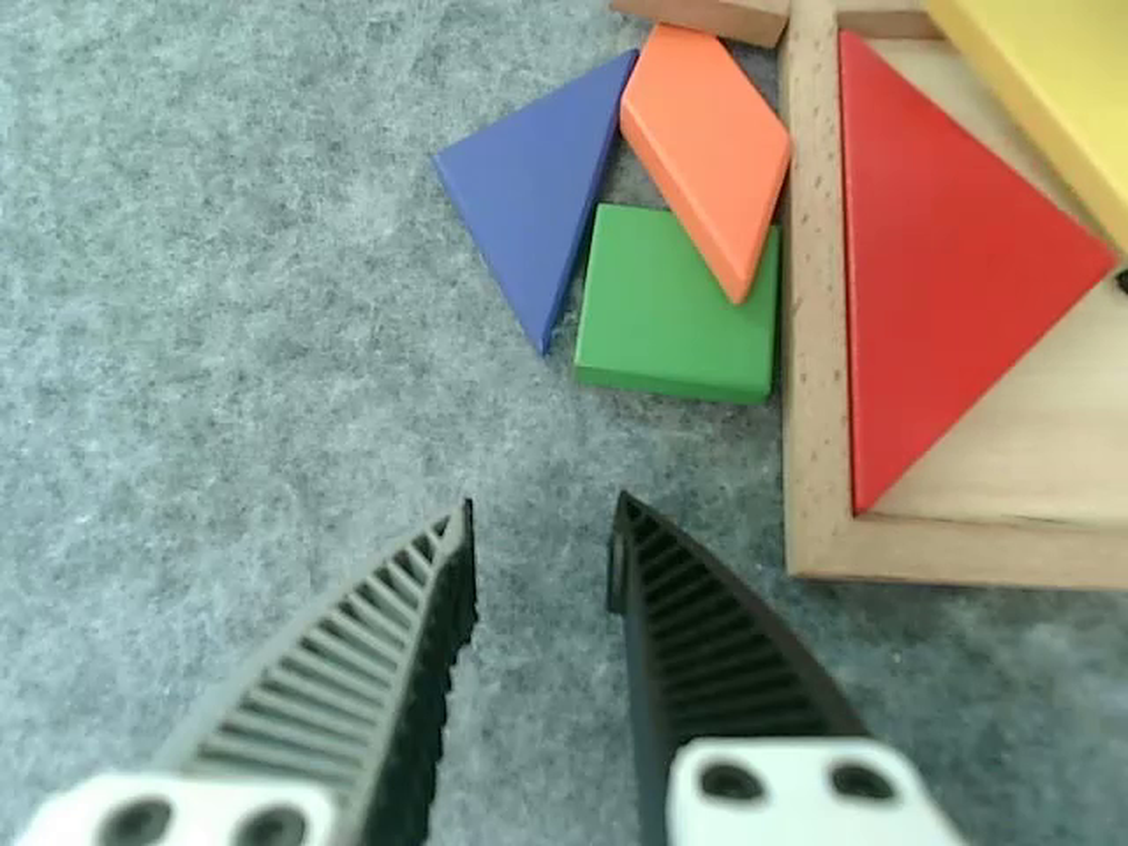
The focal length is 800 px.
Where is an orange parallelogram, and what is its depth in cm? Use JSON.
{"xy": [709, 148], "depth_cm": 14.6}
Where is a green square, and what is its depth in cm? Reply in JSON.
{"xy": [674, 318], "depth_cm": 14.1}
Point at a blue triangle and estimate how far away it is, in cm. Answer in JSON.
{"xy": [531, 196], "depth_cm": 15.0}
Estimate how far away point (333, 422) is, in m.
0.149
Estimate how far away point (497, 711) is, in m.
0.137
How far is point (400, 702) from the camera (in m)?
0.086
